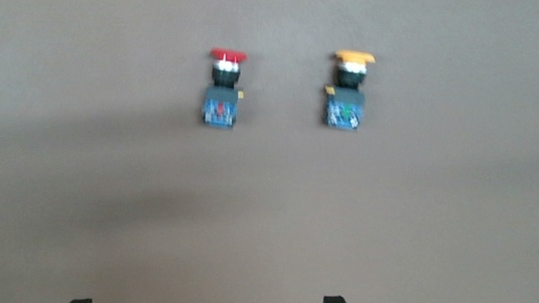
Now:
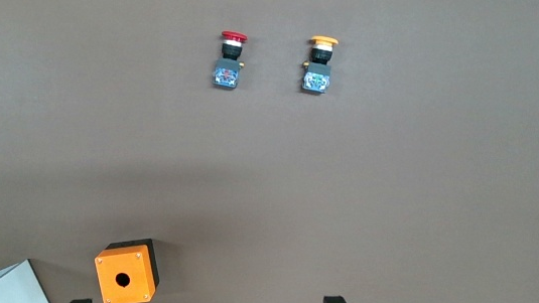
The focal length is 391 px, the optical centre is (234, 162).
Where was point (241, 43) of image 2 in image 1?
[238, 64]
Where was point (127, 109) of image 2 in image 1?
[87, 157]
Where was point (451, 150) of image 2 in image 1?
[520, 192]
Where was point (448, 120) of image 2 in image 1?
[518, 154]
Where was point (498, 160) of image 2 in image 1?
out of view
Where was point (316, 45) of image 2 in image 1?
[344, 63]
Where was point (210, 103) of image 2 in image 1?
[199, 144]
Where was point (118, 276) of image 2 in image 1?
out of view
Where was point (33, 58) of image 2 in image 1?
out of view
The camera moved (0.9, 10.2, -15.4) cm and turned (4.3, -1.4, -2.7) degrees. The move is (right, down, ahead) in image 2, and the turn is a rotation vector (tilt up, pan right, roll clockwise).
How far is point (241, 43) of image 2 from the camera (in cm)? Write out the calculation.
Same point in image 1: (238, 64)
Lens distortion: small
Corrected for the turn = (238, 64) rotated by (-4.3, 1.4, 2.7) degrees = (251, 95)
Shift in y = 95 - 43 = 52 px
Pixels from centre = 95 - 162 = -67 px
Depth = (focal length * move down - pixels from centre * move ahead) / shift = (391 * 10.2 - (-67) * (-15.4)) / 52 = (3988.2 - 1031.8) / 52 = 2956.4 / 52 = 56.9 cm
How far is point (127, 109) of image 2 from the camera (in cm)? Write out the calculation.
Same point in image 1: (87, 157)
Lens distortion: small
Corrected for the turn = (87, 157) rotated by (-4.3, 1.4, 2.7) degrees = (97, 180)
Shift in y = 180 - 109 = 71 px
Pixels from centre = 180 - 162 = 18 px
Depth = (focal length * move down - pixels from centre * move ahead) / shift = (391 * 10.2 - 18 * (-15.4)) / 71 = (3988.2 - (-277.2)) / 71 = 4265.4 / 71 = 60.1 cm
